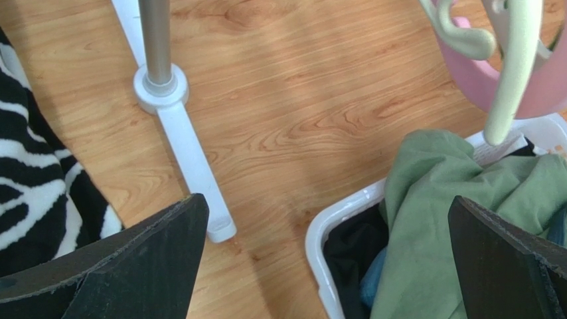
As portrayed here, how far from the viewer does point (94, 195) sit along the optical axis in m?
0.469

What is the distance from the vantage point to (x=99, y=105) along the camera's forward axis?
0.504m

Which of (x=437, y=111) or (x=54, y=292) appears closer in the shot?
(x=54, y=292)

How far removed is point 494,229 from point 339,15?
0.524 meters

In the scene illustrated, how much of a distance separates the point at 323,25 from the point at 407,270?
1.165ft

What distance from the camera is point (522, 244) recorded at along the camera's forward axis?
10.0 centimetres

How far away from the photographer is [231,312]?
1.530 ft

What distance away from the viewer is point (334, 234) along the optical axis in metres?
0.407

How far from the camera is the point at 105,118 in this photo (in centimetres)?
50.1

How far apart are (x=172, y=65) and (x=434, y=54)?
355 millimetres

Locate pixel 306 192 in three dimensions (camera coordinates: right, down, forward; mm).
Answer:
(29, 39, 513)

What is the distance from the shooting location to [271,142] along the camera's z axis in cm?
52.3

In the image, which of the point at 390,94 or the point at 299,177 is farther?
the point at 390,94

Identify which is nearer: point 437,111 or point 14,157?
point 14,157

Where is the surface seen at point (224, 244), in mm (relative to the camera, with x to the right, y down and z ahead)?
(-63, 93, 484)

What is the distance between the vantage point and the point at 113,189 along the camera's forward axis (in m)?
0.482

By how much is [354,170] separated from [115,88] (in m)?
0.296

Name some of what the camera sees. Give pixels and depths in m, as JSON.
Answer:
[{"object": "basket", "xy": [317, 256], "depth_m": 0.390}]
